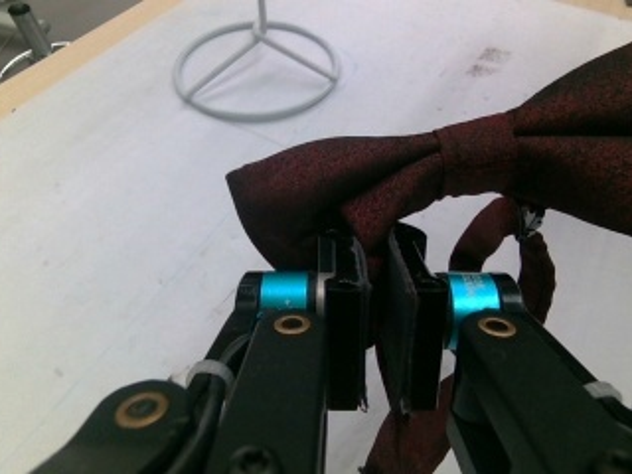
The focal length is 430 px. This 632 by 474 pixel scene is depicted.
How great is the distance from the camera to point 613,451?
4.3 centimetres

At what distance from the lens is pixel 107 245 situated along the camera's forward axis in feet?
0.864

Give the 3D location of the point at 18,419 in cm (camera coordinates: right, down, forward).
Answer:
(-14.2, 8.7, 20.7)

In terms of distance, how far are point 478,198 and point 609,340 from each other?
0.361ft

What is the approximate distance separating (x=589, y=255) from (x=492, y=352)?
0.239 metres

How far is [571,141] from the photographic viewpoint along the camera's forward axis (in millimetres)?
80

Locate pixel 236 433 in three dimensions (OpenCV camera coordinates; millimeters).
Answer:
(-9, 22, 47)

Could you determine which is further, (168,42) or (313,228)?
(168,42)

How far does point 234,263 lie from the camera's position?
0.255 m

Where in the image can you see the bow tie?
(599, 129)

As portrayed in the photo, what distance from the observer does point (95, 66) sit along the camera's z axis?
0.368m

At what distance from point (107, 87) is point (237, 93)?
10.7 centimetres

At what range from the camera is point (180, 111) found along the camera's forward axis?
0.333 meters

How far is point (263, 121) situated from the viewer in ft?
1.068

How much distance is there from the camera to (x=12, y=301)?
9.55 inches

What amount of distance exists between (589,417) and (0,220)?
1.070ft

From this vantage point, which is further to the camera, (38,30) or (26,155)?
(38,30)

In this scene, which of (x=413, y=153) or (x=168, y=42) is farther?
(x=168, y=42)
